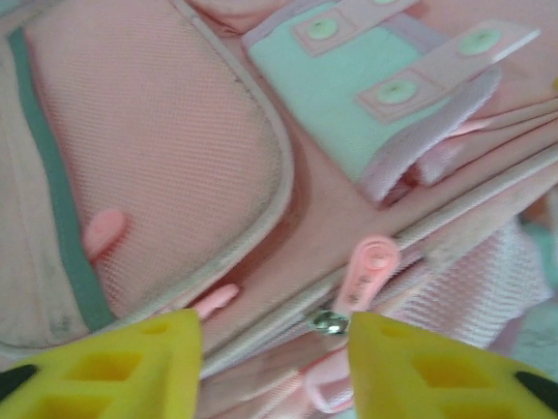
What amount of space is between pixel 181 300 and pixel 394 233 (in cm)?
7.5

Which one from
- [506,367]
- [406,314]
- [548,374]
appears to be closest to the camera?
[506,367]

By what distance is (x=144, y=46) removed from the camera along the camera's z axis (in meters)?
0.192

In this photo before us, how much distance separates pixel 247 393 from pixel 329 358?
0.103 feet

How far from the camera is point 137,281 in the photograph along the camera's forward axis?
14.2 cm

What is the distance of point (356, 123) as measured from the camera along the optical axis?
0.482 feet

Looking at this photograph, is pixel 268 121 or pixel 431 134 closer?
pixel 431 134

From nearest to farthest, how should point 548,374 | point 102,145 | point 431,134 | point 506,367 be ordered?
1. point 506,367
2. point 431,134
3. point 102,145
4. point 548,374

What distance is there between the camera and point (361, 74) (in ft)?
0.518

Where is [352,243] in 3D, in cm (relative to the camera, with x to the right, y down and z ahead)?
(2.5, 1.1, 12.8)

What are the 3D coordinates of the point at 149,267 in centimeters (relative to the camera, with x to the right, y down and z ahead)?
(-5.0, 2.2, 14.3)

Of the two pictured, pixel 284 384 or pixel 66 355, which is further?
pixel 284 384

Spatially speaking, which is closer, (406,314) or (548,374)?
(406,314)

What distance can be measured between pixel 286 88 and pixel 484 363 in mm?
132

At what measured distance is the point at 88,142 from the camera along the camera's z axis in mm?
181

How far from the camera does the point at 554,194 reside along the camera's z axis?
0.484 feet

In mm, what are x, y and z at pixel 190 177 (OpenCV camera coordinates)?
(-37, -13, 155)

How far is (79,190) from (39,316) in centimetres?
5.8

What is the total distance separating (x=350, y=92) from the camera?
6.11 inches

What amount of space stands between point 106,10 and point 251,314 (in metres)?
0.193

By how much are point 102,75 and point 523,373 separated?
21.1 centimetres

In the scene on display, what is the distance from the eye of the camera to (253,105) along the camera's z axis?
15.8cm

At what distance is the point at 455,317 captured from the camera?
15.4 centimetres
